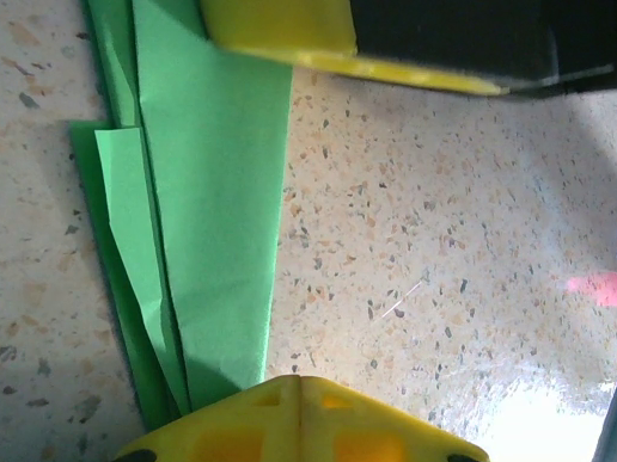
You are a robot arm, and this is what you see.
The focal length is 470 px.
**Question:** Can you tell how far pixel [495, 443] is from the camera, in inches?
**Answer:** 5.8 inches

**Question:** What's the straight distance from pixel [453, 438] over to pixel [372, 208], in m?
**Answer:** 0.071 meters

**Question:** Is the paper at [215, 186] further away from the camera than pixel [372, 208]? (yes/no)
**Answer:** no

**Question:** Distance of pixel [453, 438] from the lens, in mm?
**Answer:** 68 millimeters

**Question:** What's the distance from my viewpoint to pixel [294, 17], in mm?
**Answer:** 83 millimeters

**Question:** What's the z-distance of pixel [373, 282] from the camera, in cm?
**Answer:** 12.4 centimeters

